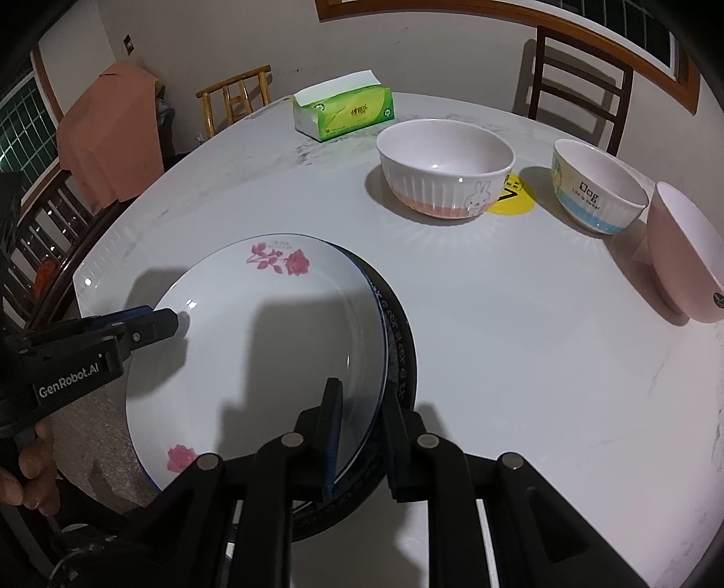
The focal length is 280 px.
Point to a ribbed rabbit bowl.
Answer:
(446,168)

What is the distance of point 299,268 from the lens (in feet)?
0.568

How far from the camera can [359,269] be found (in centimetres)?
14.5

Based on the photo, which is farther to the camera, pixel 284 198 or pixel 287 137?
pixel 287 137

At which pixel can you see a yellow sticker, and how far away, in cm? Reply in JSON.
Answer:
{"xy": [515, 198], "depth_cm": 23.0}

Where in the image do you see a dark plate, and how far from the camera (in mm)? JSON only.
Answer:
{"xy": [407, 357], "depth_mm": 127}

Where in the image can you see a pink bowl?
[683, 253]

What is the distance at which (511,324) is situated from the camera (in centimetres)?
16.4

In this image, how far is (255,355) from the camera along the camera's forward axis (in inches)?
6.61

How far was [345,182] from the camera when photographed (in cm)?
27.2

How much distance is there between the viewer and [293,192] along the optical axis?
0.277m

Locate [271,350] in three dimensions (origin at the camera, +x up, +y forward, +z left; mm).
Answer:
(-24, 167, 53)

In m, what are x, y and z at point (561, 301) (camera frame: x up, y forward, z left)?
(0.009, 0.166, -0.152)

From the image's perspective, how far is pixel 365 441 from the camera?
0.104 m

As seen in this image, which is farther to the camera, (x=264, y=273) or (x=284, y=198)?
(x=284, y=198)

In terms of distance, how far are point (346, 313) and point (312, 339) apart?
27 millimetres

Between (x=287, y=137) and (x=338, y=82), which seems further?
(x=287, y=137)

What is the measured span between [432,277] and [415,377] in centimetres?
9.2

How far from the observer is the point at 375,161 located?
0.290 m

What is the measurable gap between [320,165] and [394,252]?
0.582 ft

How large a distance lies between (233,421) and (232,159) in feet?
1.352
